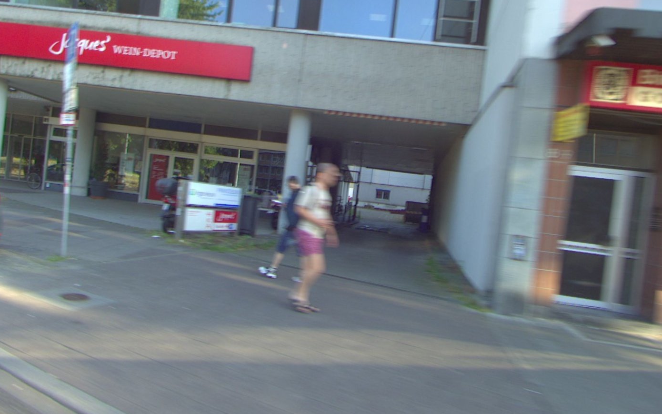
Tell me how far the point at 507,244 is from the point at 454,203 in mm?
7008

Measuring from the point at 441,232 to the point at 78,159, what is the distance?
48.0 ft

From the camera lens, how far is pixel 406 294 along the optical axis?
744 cm

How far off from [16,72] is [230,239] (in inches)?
328

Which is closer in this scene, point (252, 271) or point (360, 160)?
point (252, 271)

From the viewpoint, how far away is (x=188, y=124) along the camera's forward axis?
19.2 metres

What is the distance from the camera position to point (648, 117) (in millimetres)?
6582

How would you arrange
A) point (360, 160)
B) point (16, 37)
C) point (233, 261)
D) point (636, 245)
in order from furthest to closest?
point (360, 160) > point (16, 37) > point (233, 261) > point (636, 245)

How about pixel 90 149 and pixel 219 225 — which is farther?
pixel 90 149

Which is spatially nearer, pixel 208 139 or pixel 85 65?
pixel 85 65

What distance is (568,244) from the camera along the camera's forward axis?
750 centimetres

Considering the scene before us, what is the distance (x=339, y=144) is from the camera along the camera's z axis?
20231 millimetres

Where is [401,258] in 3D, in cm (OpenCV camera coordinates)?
(181, 128, 1214)

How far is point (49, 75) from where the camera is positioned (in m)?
13.2

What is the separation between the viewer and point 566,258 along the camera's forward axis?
746 cm

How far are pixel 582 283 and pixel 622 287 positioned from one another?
0.63m

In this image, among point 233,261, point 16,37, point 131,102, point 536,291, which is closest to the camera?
point 536,291

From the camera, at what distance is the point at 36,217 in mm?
11362

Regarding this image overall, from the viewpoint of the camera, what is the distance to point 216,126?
753 inches

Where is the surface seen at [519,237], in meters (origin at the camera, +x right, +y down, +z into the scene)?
(2.71, 0.43, 6.85)

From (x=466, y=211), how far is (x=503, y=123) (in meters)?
3.37

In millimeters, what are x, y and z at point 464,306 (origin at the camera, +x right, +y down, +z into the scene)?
(1995, 1430, 7124)

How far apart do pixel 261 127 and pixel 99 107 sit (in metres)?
6.16
